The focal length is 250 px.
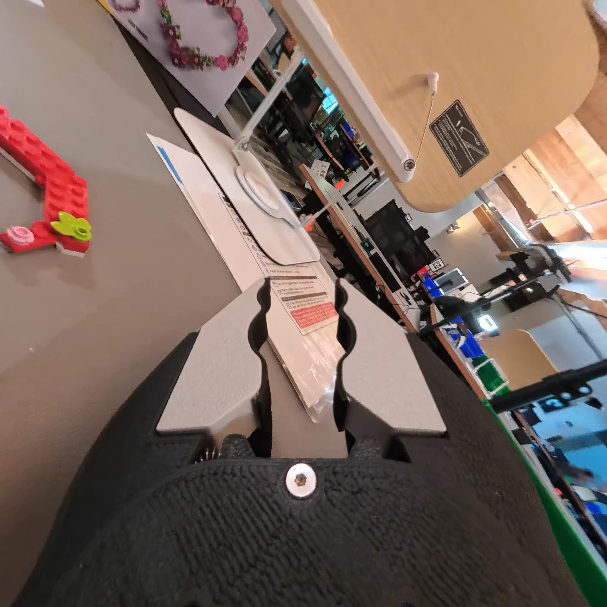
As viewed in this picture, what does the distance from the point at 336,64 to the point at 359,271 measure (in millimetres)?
1407

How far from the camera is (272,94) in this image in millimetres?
310

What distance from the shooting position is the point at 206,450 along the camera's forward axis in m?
0.06

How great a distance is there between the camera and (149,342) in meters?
0.13

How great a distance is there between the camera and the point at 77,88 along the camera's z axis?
0.635ft

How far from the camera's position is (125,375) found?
0.380 feet

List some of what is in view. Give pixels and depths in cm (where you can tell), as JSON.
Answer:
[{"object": "grey table", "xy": [108, 312], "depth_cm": 12.5}, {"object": "finished flower wreath", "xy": [193, 42], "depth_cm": 33.1}, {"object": "pink flower stud", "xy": [21, 235], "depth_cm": 10.4}, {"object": "laminated sheet", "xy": [305, 315], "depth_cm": 27.3}, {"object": "red brick chain", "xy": [49, 184]}]

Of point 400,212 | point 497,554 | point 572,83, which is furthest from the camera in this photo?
point 400,212

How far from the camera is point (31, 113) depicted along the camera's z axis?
0.15 metres

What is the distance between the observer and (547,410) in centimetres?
492.2

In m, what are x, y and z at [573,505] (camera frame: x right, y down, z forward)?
(3.652, 2.733, 3.443)

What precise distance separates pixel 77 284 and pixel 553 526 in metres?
0.39

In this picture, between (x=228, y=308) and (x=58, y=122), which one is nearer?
(x=228, y=308)

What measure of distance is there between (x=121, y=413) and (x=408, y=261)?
10.894 ft

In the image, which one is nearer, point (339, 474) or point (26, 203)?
point (339, 474)

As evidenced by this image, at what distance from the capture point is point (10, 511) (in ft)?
0.24

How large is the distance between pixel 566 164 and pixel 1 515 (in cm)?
612.4

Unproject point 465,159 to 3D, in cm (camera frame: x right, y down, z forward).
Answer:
(18.7, -16.5, 29.3)
